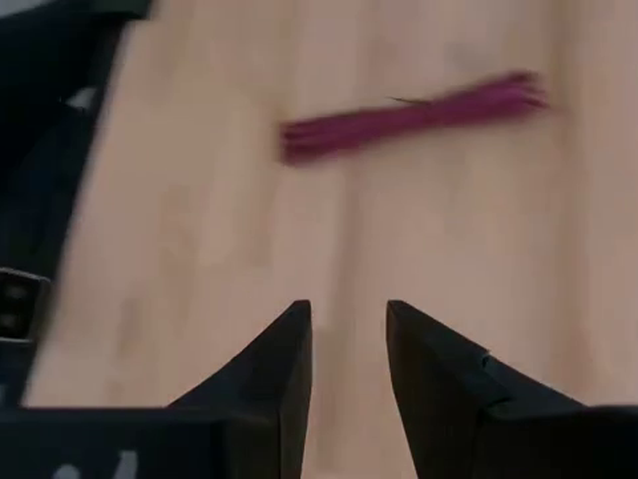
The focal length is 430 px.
### Can you tell me whether the point at x=180, y=55 or the point at x=354, y=204 is closer to the camera?
The point at x=354, y=204.

### Estimate depth: the point at x=581, y=350.
234 mm.

### From where the camera stands, is the point at x=419, y=104 or the point at x=59, y=48 closer?
The point at x=419, y=104.

### What depth does the camera see the point at x=48, y=269 at?
300 mm.

### please estimate depth for the point at x=89, y=89
356 mm.

### Please estimate how far the point at x=581, y=350 lies from the point at x=89, y=89.
402 mm.

